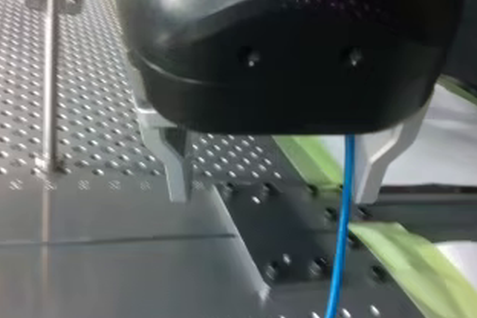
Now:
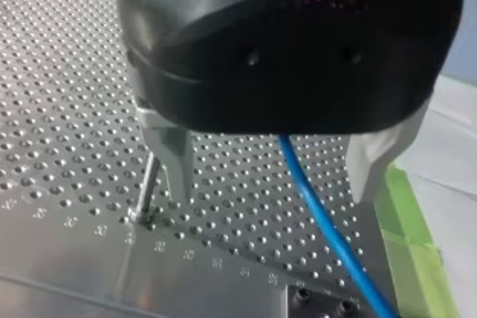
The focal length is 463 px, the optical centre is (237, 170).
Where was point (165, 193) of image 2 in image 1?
[65, 141]
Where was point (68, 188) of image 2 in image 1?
out of view
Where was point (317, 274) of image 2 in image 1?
[233, 173]
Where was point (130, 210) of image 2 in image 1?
[38, 160]
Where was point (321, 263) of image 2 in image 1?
[233, 165]
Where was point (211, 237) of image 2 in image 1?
[129, 167]
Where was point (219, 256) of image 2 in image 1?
[144, 179]
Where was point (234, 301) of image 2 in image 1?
[174, 209]
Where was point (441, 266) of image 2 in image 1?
[323, 146]
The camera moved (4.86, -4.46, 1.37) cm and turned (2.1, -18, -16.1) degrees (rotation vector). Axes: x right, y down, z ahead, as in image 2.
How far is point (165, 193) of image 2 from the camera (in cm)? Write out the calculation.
Match in image 1: (65, 141)
Lens distortion: small
With the camera's turn undone = (65, 141) rotated by (-2.1, 18, 16.1) degrees = (228, 135)
Parallax in x = 228 − 165 = 63 px
Pixels from centre = 228 − 237 = -9 px
Depth = (focal length × move right − pixels from centre × move ahead) ÷ parallax = (463 × 4.86 − (-9) × 1.37) ÷ 63 = (2250.18 − (-12.33)) ÷ 63 = 2262.51 ÷ 63 = 35.9 cm
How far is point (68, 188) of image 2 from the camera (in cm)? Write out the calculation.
Match in image 1: out of view, so can't triangulate
Depth ≈ 32.7 cm
